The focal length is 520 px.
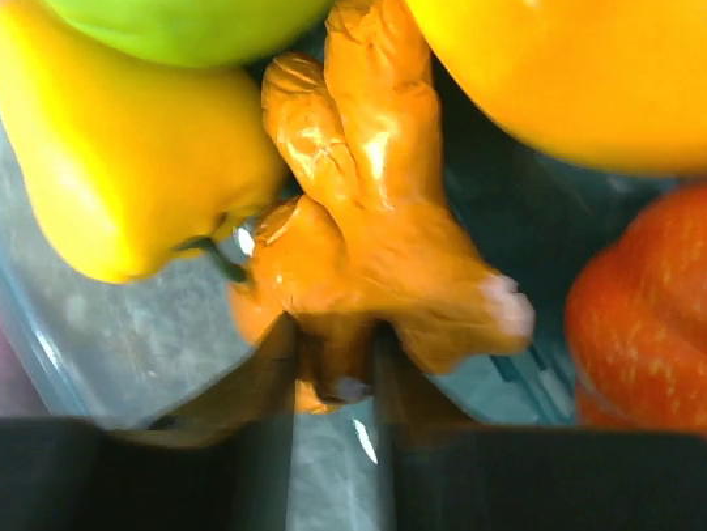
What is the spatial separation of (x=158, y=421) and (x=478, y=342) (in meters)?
0.065

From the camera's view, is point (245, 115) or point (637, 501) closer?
point (637, 501)

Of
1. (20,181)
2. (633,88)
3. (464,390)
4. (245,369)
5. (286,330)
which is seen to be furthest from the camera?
(20,181)

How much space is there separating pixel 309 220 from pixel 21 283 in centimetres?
32.7

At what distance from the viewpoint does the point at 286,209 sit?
0.449 feet

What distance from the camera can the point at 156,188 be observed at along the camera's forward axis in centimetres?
12.4

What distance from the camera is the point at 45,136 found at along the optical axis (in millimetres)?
127

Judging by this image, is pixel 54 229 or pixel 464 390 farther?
pixel 464 390

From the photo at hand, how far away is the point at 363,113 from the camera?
107 mm

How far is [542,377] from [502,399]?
17 millimetres

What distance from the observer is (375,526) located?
0.218 m

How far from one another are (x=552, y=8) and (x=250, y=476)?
83 mm

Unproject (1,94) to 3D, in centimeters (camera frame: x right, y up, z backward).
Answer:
(-9.5, 4.6, -13.7)

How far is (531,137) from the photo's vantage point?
9.0 cm

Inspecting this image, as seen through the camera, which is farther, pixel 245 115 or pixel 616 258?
pixel 245 115

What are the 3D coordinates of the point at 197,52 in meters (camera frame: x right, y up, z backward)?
(-0.035, 0.047, -0.114)

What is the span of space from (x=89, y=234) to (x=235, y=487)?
89 mm

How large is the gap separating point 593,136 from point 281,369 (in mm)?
73

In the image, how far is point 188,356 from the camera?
0.856 ft

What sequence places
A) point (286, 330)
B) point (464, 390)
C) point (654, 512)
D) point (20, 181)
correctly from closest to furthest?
point (654, 512) < point (286, 330) < point (464, 390) < point (20, 181)

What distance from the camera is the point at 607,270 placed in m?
0.085

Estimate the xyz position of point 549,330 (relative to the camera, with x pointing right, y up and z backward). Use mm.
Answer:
(54, -18, -140)

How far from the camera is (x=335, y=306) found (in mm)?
119
